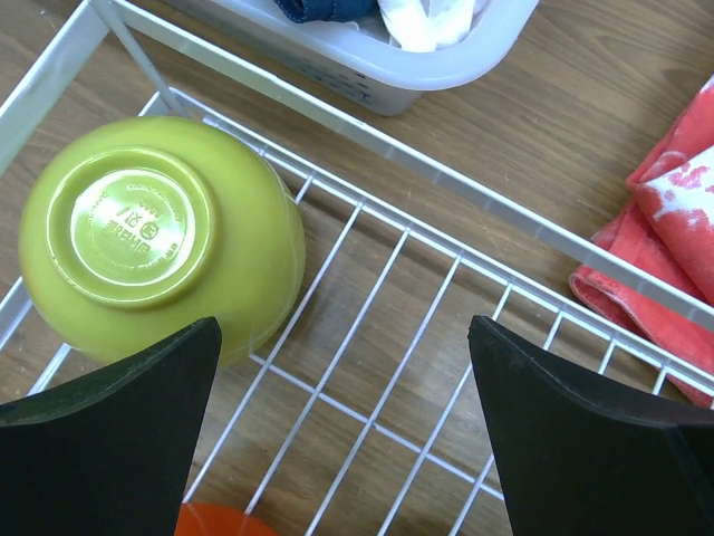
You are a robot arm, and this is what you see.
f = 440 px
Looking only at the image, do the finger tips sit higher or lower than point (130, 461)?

higher

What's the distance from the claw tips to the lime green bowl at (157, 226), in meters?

0.068 m

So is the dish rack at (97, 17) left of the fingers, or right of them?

left

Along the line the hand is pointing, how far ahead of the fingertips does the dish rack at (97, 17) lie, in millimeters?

84 mm

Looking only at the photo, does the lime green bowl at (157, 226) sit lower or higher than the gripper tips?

higher

